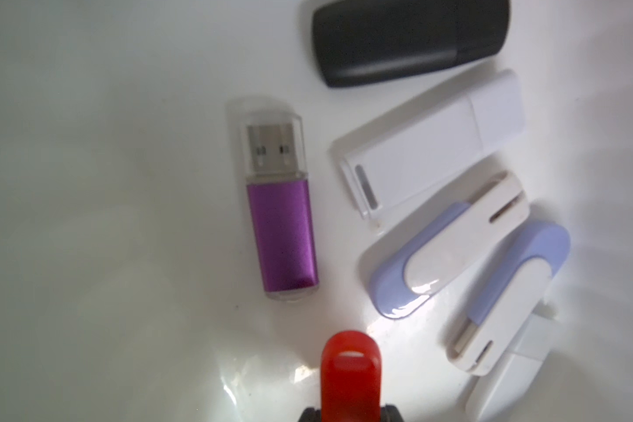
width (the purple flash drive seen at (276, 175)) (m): 0.016
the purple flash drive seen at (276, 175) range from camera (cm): 8.1
